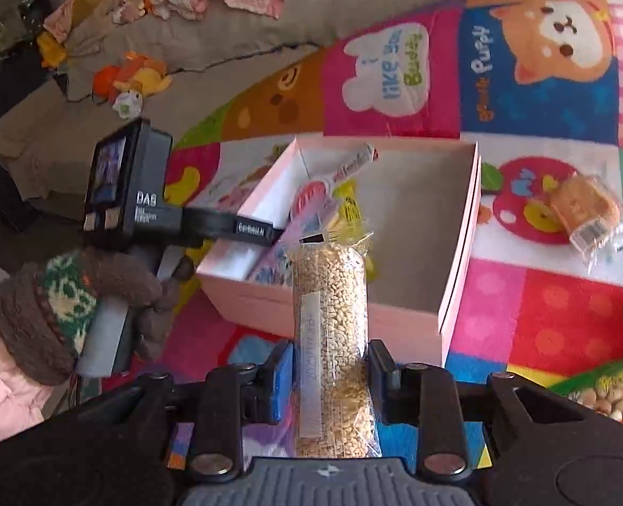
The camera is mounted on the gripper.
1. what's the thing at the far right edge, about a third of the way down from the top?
It's a brown bread-like item in a clear plastic wrapper.
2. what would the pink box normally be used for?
It's for storing or carrying things.
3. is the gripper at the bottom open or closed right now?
Closed on an object
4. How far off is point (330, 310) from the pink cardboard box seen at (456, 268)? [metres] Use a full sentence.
A straight line from the pink cardboard box seen at (456, 268) to point (330, 310) would be 0.165 m long.
